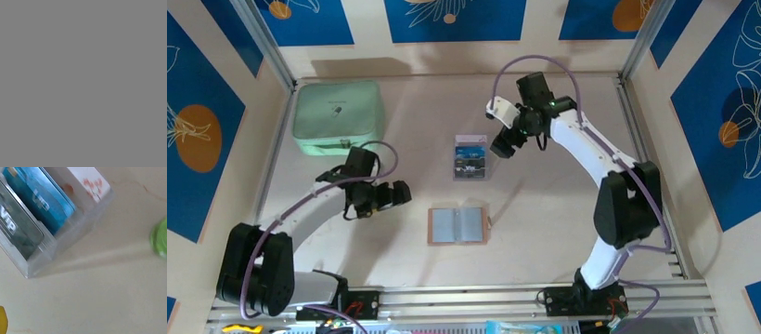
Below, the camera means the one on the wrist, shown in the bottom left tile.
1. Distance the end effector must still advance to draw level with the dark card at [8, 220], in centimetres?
11.7 cm.
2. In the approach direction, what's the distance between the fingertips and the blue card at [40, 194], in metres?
0.118 m.
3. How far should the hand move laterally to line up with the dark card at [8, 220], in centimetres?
Left by 9.6 cm.
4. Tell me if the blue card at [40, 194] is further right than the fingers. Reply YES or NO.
NO.
